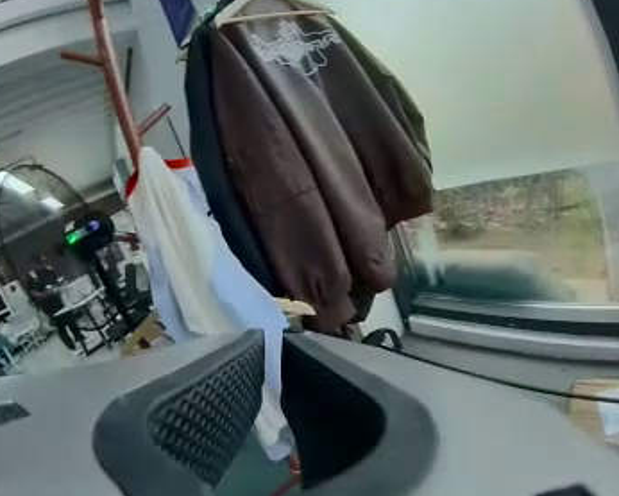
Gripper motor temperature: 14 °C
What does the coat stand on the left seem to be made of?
Wood, by the look of it
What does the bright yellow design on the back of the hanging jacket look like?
It's white, not yellow, and looks like line art
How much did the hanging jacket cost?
Can't tell from a photo
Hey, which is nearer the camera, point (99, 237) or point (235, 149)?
Point (235, 149)
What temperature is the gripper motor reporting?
The gripper motor is reporting 14 °C.
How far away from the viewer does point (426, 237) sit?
About 120.0 centimeters
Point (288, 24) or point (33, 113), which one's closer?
Point (288, 24)
